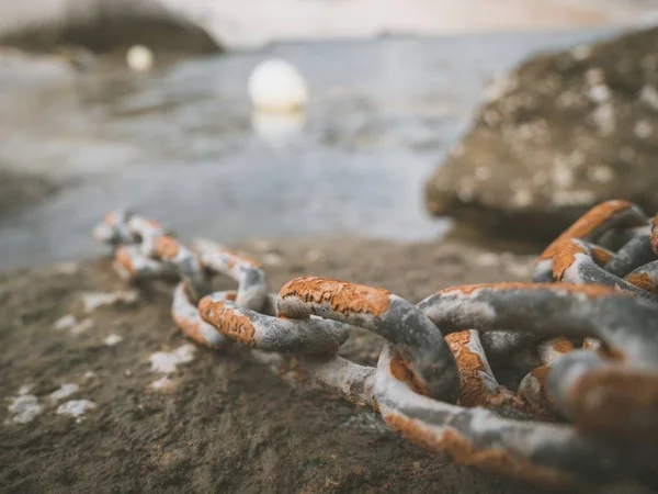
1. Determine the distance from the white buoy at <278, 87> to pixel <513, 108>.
230 centimetres
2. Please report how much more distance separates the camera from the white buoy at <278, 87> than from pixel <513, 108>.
209 centimetres
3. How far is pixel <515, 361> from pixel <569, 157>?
83 centimetres
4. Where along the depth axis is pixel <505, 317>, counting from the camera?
41 centimetres
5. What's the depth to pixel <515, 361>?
51 centimetres
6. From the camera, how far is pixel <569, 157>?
121 centimetres
